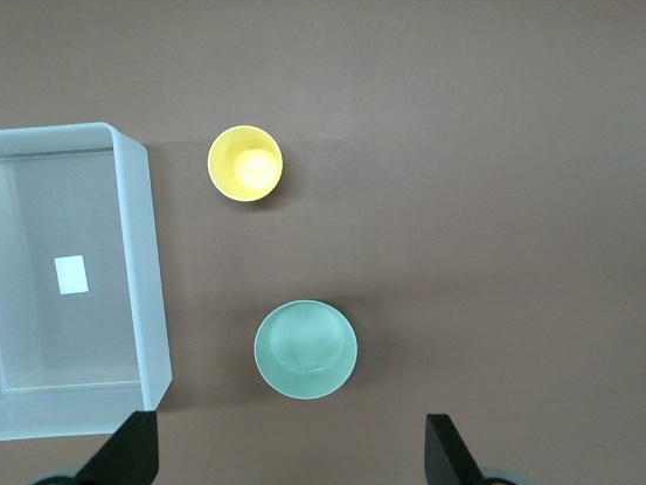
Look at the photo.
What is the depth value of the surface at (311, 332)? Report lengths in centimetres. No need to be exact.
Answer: 57 centimetres
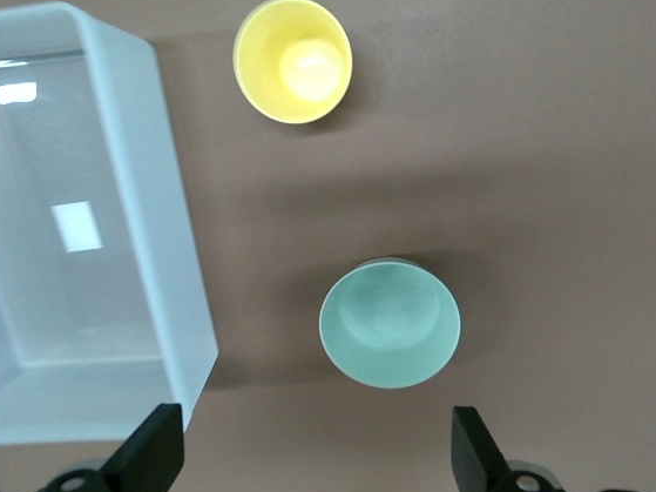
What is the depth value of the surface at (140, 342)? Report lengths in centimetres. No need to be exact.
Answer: 47 centimetres
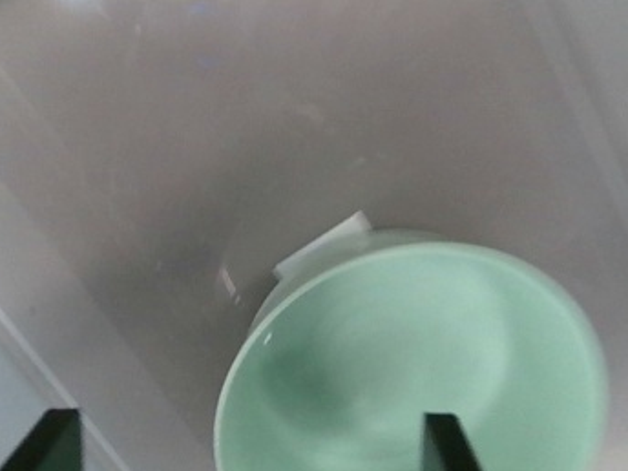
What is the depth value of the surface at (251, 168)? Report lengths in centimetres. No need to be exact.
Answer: 24 centimetres
